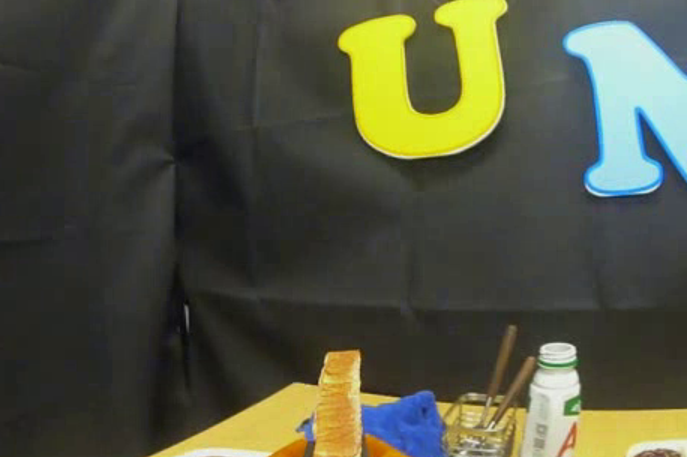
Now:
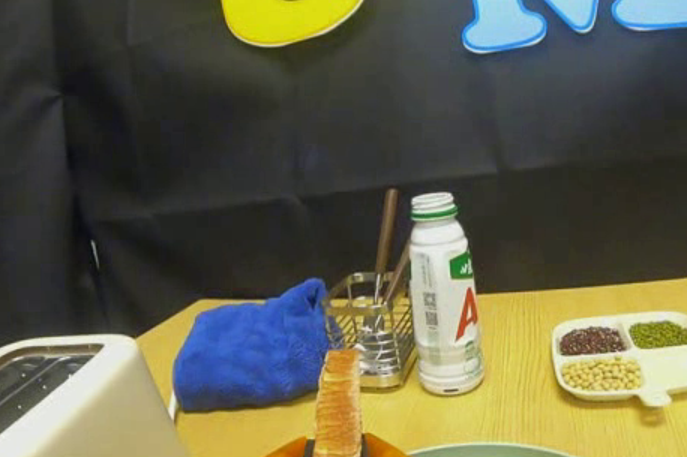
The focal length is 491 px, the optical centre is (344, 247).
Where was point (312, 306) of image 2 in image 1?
[425, 416]
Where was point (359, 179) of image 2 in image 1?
[471, 300]
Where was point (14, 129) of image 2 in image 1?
[126, 190]
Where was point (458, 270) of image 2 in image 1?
[569, 409]
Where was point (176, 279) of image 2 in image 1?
[274, 361]
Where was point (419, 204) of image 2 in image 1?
[546, 353]
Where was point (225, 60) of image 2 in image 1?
[352, 161]
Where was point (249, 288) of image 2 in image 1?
hidden
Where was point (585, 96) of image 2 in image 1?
[686, 242]
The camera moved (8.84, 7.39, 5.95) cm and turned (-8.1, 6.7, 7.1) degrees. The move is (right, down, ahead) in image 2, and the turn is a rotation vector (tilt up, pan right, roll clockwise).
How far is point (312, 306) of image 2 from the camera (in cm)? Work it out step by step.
In image 1: (425, 416)
Lens distortion: too large to triangulate
Depth ≈ 51.3 cm
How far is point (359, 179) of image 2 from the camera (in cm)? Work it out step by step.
In image 1: (471, 300)
Lens distortion: too large to triangulate
Depth ≈ 70.1 cm
